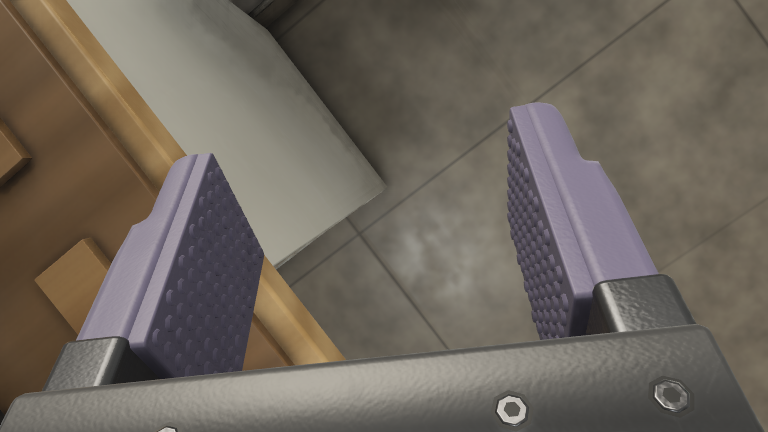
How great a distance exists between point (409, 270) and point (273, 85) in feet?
1.722

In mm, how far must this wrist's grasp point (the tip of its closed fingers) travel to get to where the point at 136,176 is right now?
181

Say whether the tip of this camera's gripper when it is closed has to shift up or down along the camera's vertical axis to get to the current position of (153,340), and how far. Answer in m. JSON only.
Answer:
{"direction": "down", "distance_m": 0.028}

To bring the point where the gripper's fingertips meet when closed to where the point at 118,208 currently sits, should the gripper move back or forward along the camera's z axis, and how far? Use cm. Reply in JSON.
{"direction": "forward", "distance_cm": 13.4}

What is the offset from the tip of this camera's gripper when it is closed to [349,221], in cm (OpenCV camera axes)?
(-6.9, 1.8, 94.7)

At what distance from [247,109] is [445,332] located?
0.740 m

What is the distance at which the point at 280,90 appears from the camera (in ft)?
2.334

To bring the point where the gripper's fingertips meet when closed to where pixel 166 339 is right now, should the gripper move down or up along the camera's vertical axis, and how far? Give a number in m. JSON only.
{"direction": "down", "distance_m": 0.029}

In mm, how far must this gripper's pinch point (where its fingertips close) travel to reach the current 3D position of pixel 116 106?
199

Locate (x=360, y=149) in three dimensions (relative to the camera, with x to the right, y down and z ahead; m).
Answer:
(-0.048, -0.137, 1.059)

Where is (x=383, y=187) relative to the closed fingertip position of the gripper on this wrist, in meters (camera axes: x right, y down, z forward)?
(0.002, -0.048, 0.867)

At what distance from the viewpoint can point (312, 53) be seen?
3.429 ft

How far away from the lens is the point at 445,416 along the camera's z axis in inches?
2.40

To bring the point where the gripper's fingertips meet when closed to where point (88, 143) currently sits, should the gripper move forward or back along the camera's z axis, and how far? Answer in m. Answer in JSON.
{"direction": "forward", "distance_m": 0.132}

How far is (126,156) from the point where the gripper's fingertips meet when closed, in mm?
187

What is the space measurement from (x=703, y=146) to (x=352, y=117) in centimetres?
68.9

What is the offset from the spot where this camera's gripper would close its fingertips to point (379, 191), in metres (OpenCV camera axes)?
(-0.005, -0.037, 0.779)

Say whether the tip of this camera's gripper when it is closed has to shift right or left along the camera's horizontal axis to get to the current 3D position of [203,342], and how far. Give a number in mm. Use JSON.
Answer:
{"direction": "left", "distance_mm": 34}

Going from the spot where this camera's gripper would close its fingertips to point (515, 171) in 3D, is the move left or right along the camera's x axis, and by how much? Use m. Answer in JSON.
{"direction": "right", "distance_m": 0.033}

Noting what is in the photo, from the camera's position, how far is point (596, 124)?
100.9 cm
